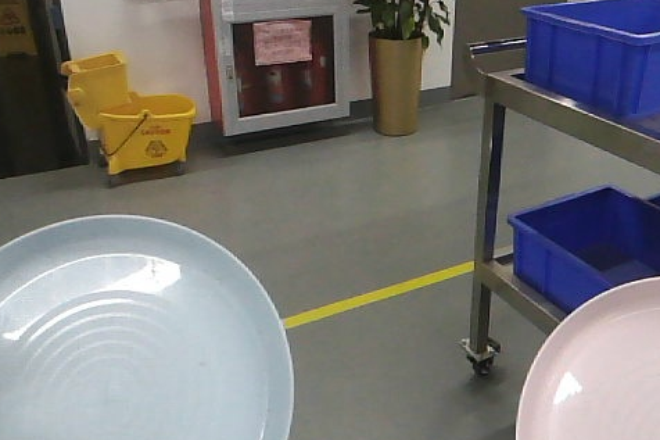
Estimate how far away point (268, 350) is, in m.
0.358
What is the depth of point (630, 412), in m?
0.372
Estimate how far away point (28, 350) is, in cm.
34.4
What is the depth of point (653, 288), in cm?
38.7
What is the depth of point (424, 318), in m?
2.280
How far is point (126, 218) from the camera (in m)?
0.357
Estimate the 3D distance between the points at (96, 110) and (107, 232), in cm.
301.4
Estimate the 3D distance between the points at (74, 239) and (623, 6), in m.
1.605
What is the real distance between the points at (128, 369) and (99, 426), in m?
0.030
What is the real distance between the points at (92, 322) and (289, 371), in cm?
10.7
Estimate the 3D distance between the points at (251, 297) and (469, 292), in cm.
200.9
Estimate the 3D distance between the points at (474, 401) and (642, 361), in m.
1.550
